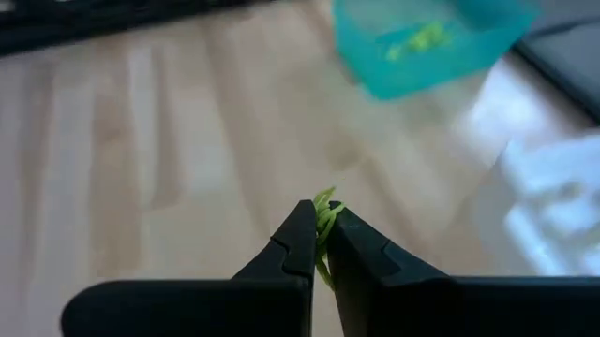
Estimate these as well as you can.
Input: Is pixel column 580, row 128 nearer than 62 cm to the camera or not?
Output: yes
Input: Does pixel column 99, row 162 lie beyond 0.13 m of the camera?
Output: yes
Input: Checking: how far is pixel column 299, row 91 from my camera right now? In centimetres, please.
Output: 33.8
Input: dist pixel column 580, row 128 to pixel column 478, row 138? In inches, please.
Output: 4.2
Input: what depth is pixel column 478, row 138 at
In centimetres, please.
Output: 30.2
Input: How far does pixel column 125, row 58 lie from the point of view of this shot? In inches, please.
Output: 14.7
